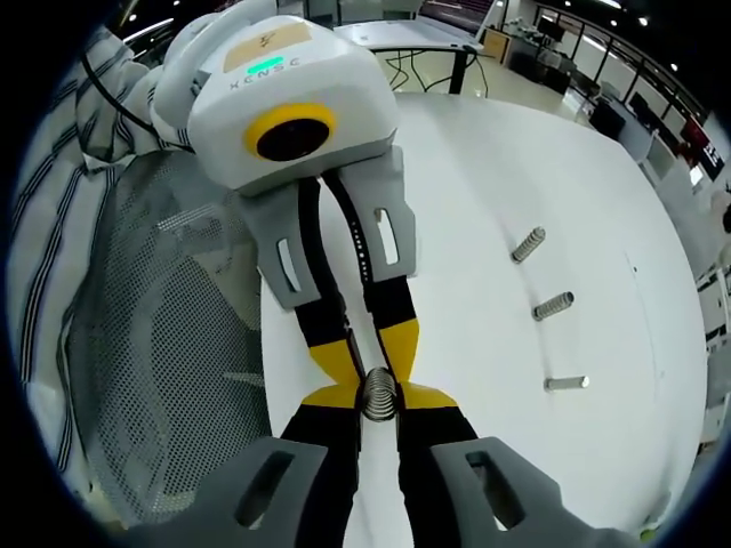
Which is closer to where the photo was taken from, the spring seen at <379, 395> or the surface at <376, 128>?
The surface at <376, 128>, I think.
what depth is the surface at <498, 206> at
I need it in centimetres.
It's about 27.8 centimetres away.
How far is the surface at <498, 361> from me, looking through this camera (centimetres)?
It's 20.3 centimetres away.
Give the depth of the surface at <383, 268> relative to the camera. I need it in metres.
It's about 0.114 metres away.
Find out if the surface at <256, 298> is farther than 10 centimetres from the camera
yes
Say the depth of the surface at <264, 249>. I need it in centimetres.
Depth: 10.9 centimetres.
